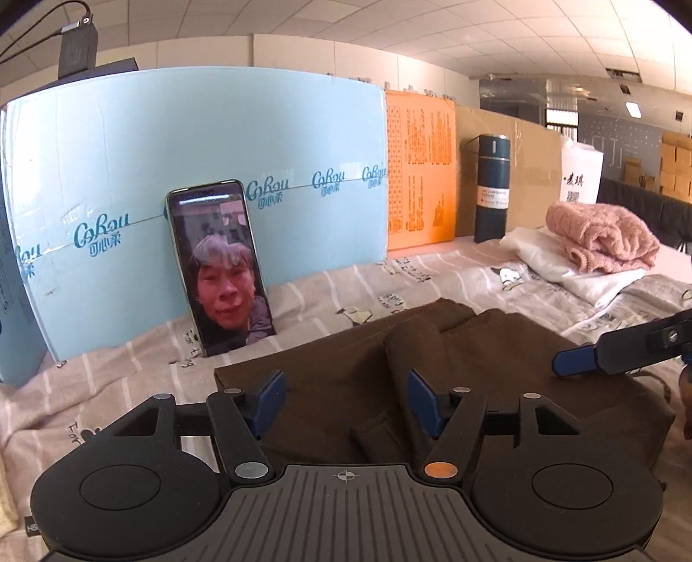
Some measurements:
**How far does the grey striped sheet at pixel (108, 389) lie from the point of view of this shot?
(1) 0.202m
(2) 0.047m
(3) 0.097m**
1

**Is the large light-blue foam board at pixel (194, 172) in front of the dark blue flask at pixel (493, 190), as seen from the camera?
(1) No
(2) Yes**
2

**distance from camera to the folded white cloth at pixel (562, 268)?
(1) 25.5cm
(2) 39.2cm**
2

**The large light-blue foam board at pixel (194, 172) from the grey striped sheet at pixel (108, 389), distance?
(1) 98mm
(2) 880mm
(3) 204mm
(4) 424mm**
3

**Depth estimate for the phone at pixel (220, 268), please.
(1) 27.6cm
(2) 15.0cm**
1

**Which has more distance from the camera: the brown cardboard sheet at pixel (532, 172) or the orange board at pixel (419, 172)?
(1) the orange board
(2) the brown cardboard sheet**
2

